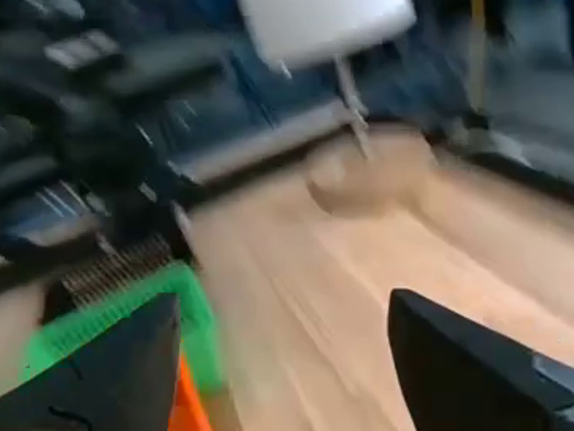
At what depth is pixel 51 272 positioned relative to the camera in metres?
0.654

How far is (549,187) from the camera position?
472 millimetres

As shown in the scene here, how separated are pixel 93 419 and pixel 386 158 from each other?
54.4cm

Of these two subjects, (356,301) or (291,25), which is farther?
(291,25)

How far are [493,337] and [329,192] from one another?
48.1 cm

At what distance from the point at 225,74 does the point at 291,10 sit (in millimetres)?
628

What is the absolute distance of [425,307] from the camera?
0.096 metres

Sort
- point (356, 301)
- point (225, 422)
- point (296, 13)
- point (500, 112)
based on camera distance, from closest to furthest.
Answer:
point (225, 422) → point (356, 301) → point (296, 13) → point (500, 112)

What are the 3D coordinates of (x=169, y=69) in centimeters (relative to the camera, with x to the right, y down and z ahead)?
(-24.9, -30.6, 105.3)

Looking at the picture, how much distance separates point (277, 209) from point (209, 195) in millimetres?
128

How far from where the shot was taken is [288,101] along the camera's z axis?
3.611 meters

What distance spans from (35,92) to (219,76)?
0.704 metres

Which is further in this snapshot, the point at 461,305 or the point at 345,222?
the point at 345,222

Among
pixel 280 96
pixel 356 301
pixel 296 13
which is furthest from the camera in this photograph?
pixel 280 96

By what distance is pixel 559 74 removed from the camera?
3.106 metres

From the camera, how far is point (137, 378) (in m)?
0.071

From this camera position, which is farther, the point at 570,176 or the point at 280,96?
the point at 280,96

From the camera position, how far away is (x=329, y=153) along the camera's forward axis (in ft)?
2.084

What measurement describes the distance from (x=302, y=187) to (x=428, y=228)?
0.204 metres

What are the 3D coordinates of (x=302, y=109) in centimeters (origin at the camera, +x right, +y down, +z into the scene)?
(10.4, -75.5, 365.5)

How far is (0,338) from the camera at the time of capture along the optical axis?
0.545m

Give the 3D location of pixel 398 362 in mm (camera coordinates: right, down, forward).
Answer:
(22, 29, 102)

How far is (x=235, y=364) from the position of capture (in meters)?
0.400
